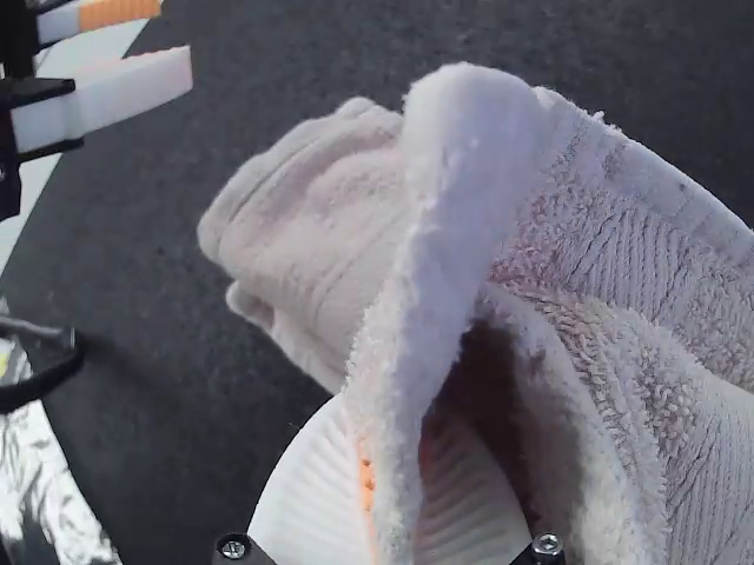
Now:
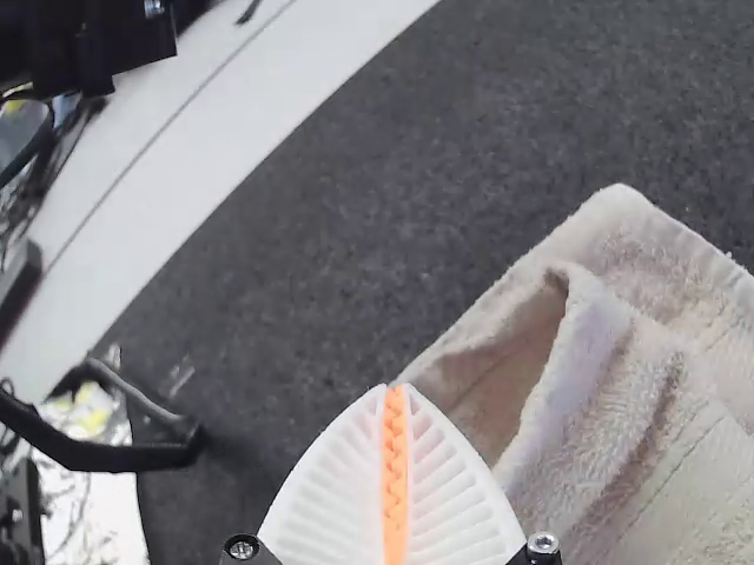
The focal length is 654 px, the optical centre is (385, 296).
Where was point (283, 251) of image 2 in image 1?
[112, 171]
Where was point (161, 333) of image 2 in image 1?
[34, 272]
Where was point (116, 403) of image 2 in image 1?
[12, 343]
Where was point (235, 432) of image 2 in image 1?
[100, 320]
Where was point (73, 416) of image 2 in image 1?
out of view
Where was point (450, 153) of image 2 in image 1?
[223, 57]
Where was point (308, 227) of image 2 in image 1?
[127, 147]
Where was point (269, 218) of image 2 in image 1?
[98, 151]
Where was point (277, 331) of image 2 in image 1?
[117, 231]
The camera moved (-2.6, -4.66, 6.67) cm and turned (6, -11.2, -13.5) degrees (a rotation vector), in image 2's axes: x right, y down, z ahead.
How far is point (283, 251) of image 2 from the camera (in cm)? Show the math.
In image 1: (112, 171)
Lens distortion: too large to triangulate
Estimated depth ≈ 35.7 cm
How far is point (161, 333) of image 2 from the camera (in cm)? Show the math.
In image 1: (34, 272)
Lens distortion: too large to triangulate
Estimated depth ≈ 39.5 cm
